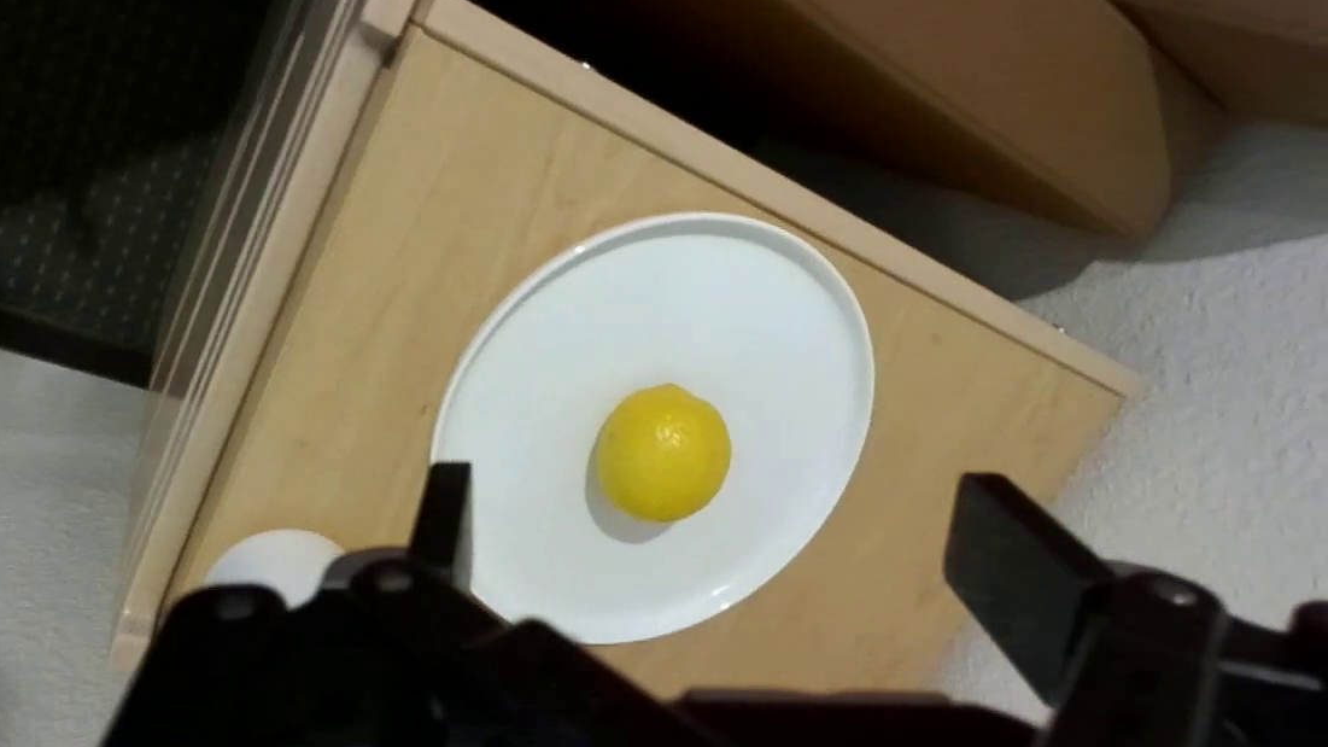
[INFO] width across the lemon: 0.07 m
[INFO] camera depth of the white plate seen at column 692, row 302: 0.46 m
